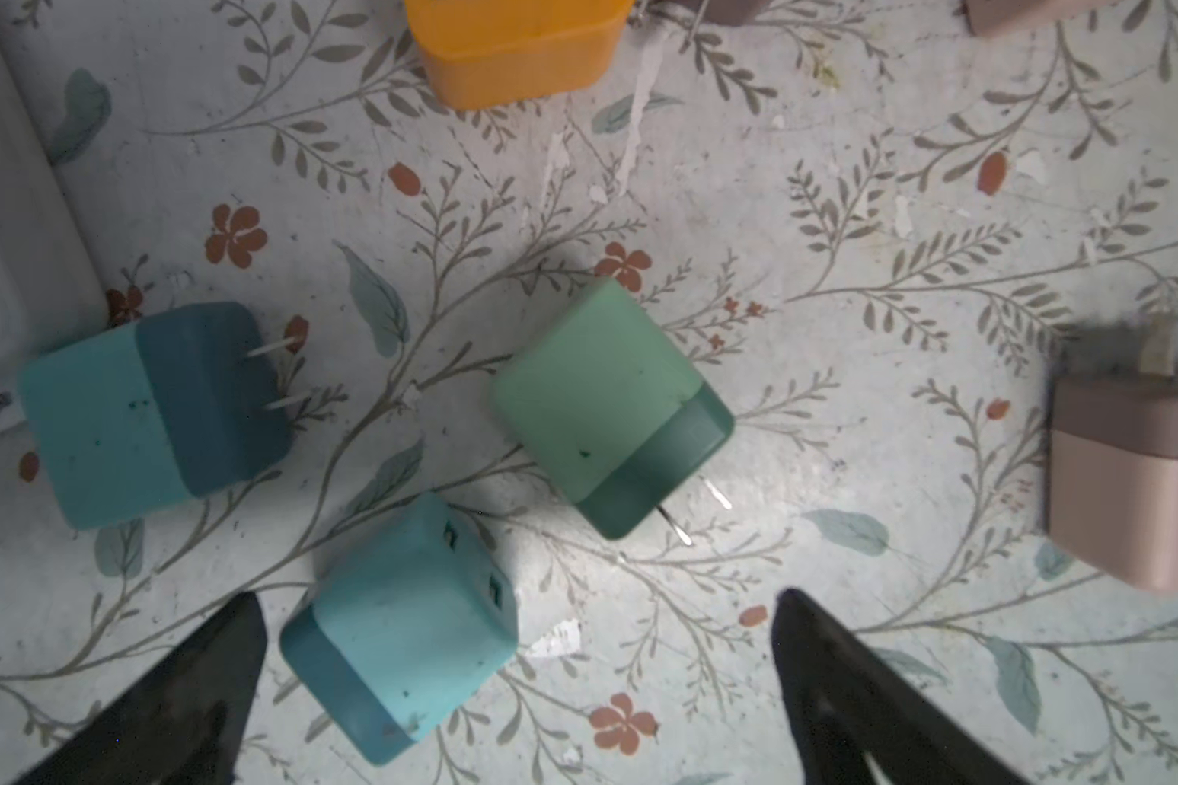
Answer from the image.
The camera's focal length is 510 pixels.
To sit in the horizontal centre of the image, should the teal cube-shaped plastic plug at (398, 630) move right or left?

right

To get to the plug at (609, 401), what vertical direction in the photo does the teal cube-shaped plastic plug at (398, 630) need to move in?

up

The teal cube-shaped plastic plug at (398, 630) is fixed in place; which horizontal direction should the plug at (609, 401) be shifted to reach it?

left

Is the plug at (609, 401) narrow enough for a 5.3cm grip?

yes

